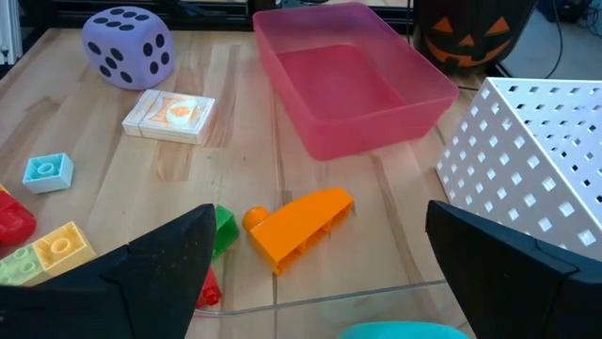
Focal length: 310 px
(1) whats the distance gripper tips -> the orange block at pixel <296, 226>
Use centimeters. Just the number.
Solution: 16.3
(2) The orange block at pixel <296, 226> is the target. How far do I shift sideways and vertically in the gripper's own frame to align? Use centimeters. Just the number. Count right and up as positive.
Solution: (-1.4, -8.6)
